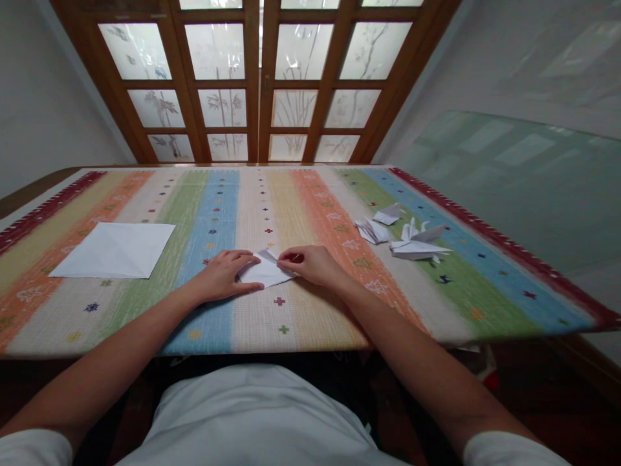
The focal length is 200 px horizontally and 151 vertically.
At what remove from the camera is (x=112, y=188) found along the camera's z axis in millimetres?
554

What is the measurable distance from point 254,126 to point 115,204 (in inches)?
74.21

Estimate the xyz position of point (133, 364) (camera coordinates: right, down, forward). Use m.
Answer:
(-0.234, 0.239, 0.215)

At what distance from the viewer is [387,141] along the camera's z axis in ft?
7.35

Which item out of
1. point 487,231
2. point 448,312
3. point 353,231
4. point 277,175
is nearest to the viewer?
point 448,312

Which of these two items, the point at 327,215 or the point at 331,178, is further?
the point at 331,178

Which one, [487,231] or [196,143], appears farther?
[196,143]

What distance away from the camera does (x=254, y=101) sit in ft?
5.63

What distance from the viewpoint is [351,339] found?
14.08 inches

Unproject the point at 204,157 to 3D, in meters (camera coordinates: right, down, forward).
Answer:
(-1.161, -1.139, 2.040)

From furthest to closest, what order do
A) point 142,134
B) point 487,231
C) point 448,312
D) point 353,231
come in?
point 142,134 → point 487,231 → point 353,231 → point 448,312

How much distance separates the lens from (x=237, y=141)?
6.495 ft

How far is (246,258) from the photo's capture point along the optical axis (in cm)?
38.5

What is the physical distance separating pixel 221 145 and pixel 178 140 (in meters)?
0.43

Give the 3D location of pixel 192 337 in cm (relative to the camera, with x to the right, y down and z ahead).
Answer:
(-18.6, 22.5, 28.6)

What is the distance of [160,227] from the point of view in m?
0.45

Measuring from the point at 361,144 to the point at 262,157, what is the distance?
1.03m

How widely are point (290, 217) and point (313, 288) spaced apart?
274 mm

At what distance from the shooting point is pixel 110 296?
29.5cm

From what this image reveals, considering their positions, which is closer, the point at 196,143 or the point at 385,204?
the point at 385,204

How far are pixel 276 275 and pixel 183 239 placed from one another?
0.26m

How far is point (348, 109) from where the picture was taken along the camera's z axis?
1972mm

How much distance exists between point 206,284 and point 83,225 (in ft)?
1.54
